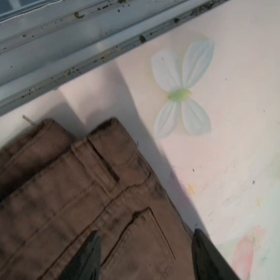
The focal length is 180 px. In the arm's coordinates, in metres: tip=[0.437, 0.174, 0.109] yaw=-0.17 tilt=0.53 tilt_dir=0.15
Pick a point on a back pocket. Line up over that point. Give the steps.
Back pocket: at (139, 239)
Spot straight below the gripper: (102, 172)
Gap right in the picture ≈ 0.035 m
Gap up in the picture ≈ -0.083 m
Picture right, in the arm's axes = (cos(yaw), sin(yaw)) = (cos(-0.17), sin(-0.17)) = (0.986, -0.169)
Picture up, in the arm's axes = (-sin(yaw), cos(yaw)) = (0.169, 0.986)
Move = gap right × picture right + gap up × picture up = 0.035 × (0.986, -0.169) + (-0.083) × (0.169, 0.986) = (0.020, -0.088) m
New position = tip + move = (0.437, 0.174) + (0.020, -0.088) = (0.457, 0.086) m
Length of the move = √(0.020² + (-0.088)²) = 0.090 m
Lined up already (within 0.02 m)? 0.090 ≥ 0.02, so no
